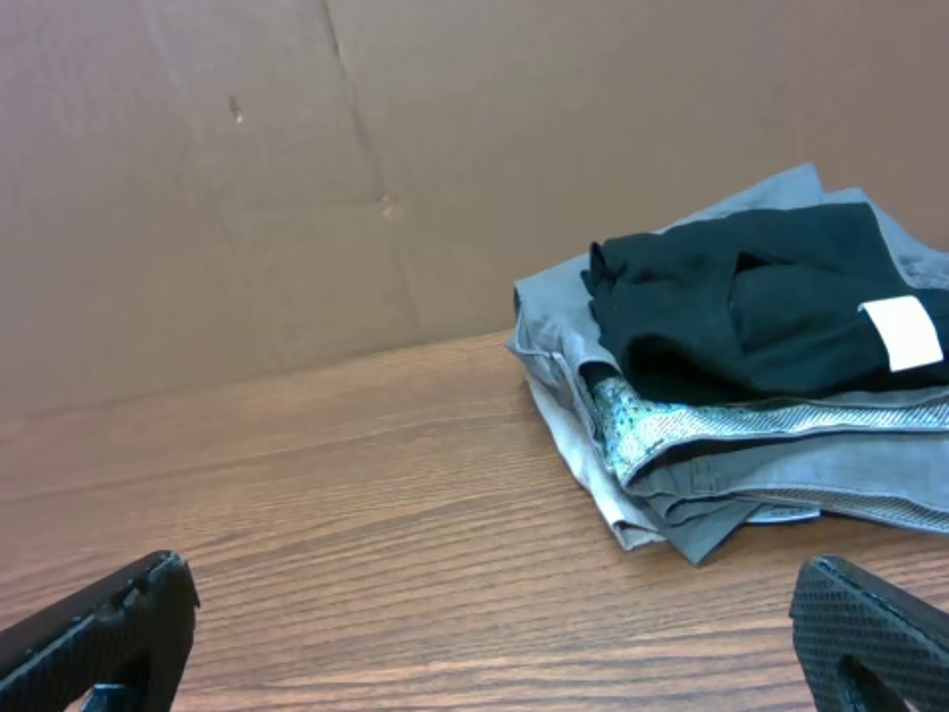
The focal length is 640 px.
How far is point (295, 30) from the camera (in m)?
0.52
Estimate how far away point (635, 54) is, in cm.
53.7
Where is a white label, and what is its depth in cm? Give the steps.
Position in the image: (900, 317)
Edges: (887, 298), (920, 364)
Span in pixels = sqrt((920 - 887)^2 + (364 - 298)^2) = 74 px
True span: about 3.4 cm
Depth = focal length * true span / span in pixels = 640 * 3.4 / 74 = 29.4 cm
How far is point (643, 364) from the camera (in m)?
0.31
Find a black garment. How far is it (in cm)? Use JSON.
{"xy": [728, 295], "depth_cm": 33.2}
